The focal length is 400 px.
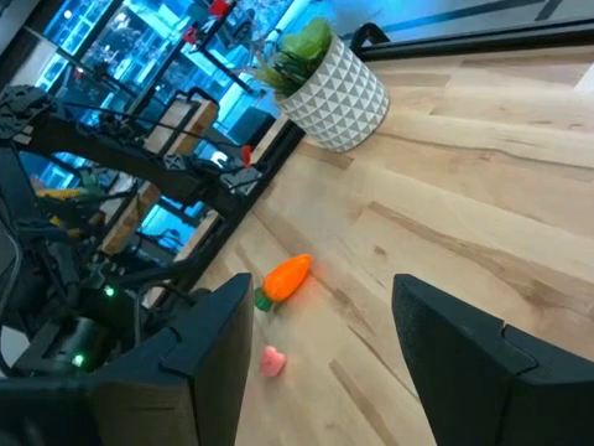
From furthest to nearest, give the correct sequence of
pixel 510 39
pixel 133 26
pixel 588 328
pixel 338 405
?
pixel 133 26 > pixel 510 39 > pixel 338 405 > pixel 588 328

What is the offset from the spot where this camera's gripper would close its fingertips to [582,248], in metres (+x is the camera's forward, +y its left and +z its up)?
(0.184, -0.199, -0.001)

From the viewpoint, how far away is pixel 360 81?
0.566m

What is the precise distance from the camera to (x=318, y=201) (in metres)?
0.602

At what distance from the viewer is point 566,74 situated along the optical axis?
1.272ft

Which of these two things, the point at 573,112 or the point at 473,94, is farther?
the point at 473,94

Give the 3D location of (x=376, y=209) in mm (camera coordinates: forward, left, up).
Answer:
(493, -97, 16)

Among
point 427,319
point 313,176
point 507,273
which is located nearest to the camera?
point 427,319

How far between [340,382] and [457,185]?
0.231 meters

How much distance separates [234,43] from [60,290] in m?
4.424

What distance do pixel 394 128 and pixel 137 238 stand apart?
1.531 meters

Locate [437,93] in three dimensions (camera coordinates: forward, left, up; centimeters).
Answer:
(52.8, -18.4, 17.0)

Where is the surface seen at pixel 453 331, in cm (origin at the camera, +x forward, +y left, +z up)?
(7.7, -3.0, -2.1)

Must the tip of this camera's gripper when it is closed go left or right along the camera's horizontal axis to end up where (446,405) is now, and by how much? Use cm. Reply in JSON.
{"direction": "right", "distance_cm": 2.0}

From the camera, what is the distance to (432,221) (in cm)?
41.7

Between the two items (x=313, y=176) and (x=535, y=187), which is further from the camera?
(x=313, y=176)

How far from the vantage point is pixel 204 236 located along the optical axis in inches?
32.24

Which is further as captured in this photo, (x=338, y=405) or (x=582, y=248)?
(x=338, y=405)

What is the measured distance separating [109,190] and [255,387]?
1746mm

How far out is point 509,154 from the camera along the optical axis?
38.8 centimetres

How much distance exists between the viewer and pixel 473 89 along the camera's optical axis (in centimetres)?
47.8

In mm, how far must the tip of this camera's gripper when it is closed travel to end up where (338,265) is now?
384

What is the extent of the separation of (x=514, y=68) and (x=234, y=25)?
4388 millimetres

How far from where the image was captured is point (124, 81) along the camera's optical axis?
161.57 inches

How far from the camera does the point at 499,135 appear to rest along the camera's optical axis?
1.342 ft

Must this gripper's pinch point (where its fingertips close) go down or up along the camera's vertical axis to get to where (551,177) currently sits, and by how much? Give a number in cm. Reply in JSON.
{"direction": "up", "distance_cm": 5.6}

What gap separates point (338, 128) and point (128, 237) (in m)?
1.457
